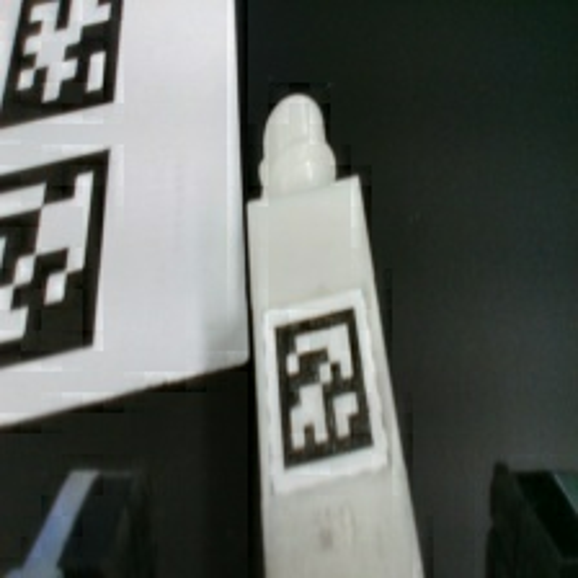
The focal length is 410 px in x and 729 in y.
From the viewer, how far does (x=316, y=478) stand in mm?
87

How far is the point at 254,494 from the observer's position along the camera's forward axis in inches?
4.57

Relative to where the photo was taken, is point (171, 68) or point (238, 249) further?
point (171, 68)

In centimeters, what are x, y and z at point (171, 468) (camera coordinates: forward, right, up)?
(11.9, -3.6, -3.0)

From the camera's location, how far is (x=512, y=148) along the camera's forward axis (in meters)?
0.15

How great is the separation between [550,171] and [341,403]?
0.343 feet

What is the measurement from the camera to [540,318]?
12.9cm

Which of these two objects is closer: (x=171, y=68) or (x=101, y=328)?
(x=101, y=328)

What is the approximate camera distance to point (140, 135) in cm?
16.1

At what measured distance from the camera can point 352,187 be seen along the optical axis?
0.11 meters

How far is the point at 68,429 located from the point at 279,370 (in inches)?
2.87

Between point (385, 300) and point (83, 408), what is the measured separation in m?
0.10

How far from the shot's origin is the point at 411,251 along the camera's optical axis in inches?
5.46

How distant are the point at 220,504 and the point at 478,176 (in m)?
0.11

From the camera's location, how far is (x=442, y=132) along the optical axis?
154mm

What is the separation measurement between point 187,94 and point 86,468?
8.9 centimetres

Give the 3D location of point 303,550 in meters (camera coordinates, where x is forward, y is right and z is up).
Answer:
(0.083, 0.002, -0.030)

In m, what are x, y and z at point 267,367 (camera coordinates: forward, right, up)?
(0.096, -0.006, -0.011)

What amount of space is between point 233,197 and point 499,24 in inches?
4.65

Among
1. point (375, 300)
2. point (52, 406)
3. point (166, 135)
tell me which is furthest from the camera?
point (166, 135)

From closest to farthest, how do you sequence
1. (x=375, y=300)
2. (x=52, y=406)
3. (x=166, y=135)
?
(x=375, y=300), (x=52, y=406), (x=166, y=135)

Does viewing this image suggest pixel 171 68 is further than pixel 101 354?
Yes

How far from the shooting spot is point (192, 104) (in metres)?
0.17
